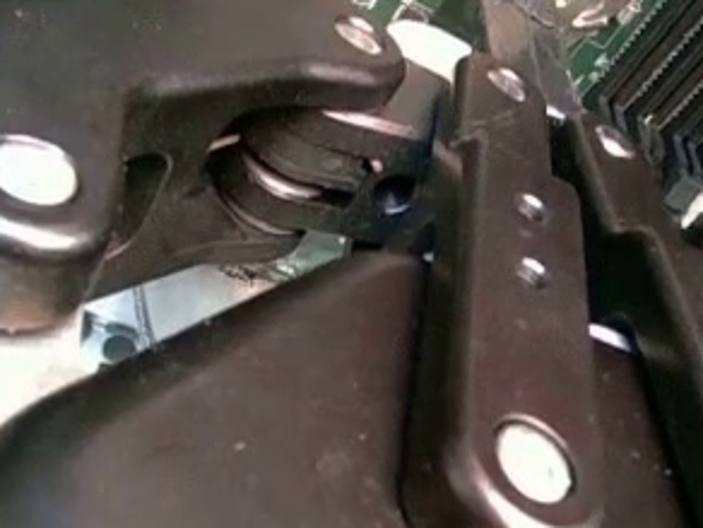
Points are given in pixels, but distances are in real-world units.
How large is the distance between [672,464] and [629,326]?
1.7cm

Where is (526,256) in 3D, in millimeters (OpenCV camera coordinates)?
(15, -1, 80)

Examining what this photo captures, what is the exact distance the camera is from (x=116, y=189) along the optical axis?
0.238 feet

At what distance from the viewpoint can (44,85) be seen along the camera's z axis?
76 mm

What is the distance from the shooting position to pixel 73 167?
0.234ft

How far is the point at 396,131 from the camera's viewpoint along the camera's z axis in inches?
4.10

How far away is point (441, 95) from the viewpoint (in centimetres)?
11.2

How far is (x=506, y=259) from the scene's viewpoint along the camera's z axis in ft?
0.26

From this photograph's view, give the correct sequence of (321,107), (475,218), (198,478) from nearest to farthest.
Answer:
(198,478)
(475,218)
(321,107)

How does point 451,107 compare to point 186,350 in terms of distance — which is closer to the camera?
point 186,350

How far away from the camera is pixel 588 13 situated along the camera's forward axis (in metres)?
0.19

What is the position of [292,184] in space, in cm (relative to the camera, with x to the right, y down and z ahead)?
(-0.6, -0.9, 10.6)

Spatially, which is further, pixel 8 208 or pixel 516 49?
pixel 516 49

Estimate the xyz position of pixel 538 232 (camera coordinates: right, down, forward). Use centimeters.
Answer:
(1.6, -0.3, 8.3)

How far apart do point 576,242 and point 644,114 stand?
0.13 m

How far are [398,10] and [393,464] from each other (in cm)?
15.1

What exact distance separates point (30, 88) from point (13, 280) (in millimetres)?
17

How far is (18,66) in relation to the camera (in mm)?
76

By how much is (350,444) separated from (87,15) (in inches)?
1.82

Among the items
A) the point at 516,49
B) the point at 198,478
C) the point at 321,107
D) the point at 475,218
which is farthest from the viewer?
the point at 516,49

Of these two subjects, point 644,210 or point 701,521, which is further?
point 644,210

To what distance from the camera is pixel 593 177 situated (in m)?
0.10
